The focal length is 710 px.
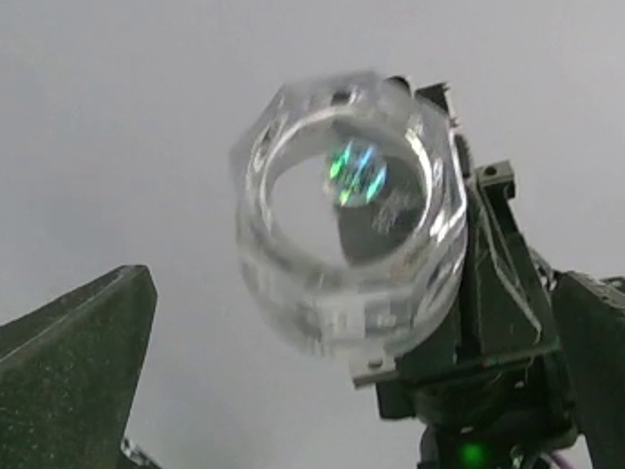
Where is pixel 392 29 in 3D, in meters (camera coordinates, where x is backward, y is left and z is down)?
(-0.637, -0.074, -0.189)

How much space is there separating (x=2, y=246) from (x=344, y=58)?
0.394 metres

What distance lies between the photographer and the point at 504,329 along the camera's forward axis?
246 mm

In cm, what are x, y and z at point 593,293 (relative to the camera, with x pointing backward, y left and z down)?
(-12.9, -5.3, 1.1)

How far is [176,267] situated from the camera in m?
0.717

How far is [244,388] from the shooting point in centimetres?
73.9

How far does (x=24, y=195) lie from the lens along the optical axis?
72.1 centimetres

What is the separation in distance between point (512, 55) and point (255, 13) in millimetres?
240

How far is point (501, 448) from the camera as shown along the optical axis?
0.346 meters

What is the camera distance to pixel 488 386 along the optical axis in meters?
0.323

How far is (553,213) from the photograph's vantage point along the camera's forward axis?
0.657m

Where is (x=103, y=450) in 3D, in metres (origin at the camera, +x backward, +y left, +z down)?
(-0.128, 0.036, 0.038)

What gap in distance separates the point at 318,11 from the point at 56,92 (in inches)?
10.49

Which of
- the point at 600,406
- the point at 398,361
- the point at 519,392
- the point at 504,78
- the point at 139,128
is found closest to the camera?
the point at 600,406

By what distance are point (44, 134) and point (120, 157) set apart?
79 millimetres

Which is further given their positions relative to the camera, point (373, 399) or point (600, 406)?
point (373, 399)

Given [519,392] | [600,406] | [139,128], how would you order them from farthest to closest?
[139,128], [519,392], [600,406]

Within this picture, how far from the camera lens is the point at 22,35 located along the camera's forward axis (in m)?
0.685

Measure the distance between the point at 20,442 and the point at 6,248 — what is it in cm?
69.4

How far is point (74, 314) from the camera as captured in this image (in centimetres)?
11.6

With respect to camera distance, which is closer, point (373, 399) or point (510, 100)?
point (510, 100)

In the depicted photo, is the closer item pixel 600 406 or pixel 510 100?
pixel 600 406

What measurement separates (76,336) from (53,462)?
0.019 metres
